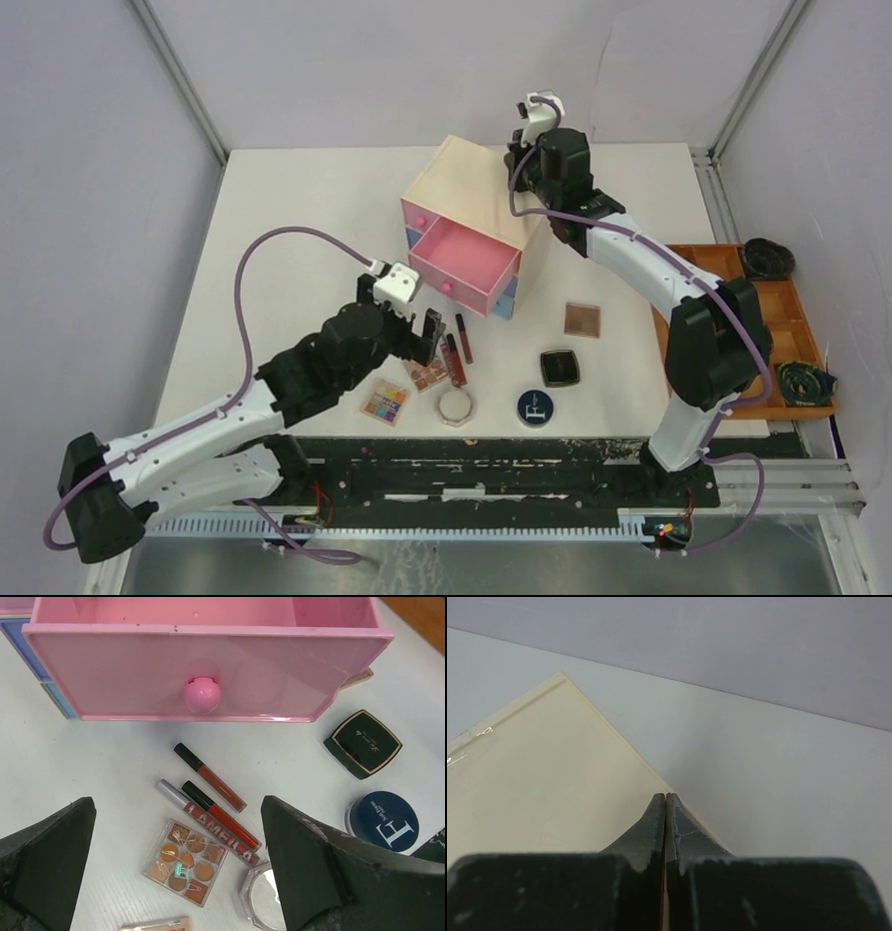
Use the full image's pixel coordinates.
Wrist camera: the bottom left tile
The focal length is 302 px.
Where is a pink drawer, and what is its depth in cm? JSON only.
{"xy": [202, 660], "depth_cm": 13.5}
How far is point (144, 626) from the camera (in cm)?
11.8
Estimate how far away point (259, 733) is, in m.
0.365
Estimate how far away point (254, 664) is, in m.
0.137
